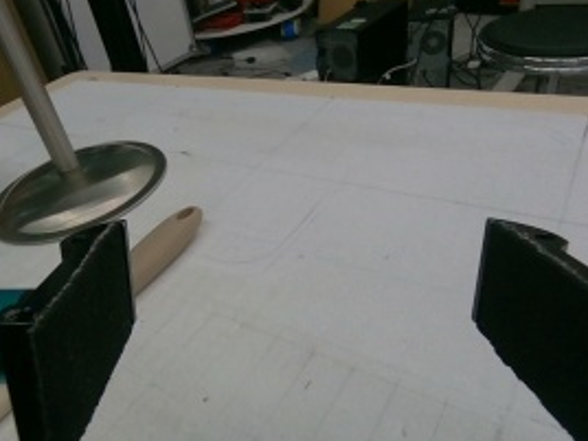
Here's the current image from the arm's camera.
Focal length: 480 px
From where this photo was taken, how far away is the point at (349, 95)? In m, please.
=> 0.44
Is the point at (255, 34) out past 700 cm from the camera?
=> no
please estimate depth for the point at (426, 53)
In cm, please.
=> 169
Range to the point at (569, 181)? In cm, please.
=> 29
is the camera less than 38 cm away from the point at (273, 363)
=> yes
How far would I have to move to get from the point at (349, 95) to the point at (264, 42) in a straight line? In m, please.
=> 2.65
